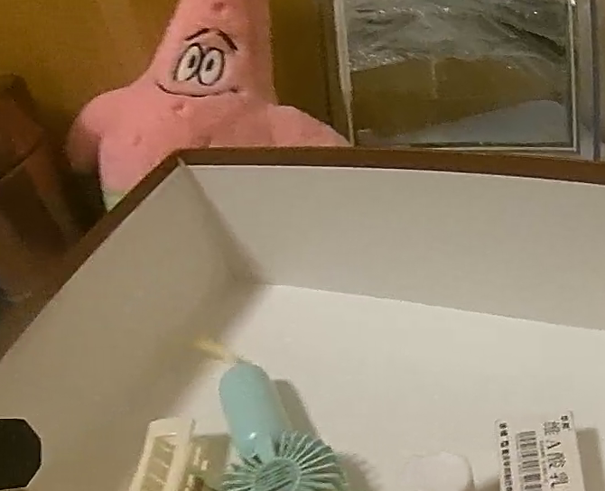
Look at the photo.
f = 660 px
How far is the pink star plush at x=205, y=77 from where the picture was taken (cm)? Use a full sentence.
In this image, the depth of the pink star plush at x=205, y=77 is roughly 48.1 cm.

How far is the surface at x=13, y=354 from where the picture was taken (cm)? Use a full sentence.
In this image, the depth of the surface at x=13, y=354 is roughly 34.6 cm.

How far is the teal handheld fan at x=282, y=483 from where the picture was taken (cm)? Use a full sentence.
In this image, the depth of the teal handheld fan at x=282, y=483 is roughly 30.8 cm.

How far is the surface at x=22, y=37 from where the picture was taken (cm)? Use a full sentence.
In this image, the depth of the surface at x=22, y=37 is roughly 51.6 cm.

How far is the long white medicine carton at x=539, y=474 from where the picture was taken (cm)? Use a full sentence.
In this image, the depth of the long white medicine carton at x=539, y=474 is roughly 27.7 cm.

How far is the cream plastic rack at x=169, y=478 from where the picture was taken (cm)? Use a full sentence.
In this image, the depth of the cream plastic rack at x=169, y=478 is roughly 34.2 cm.

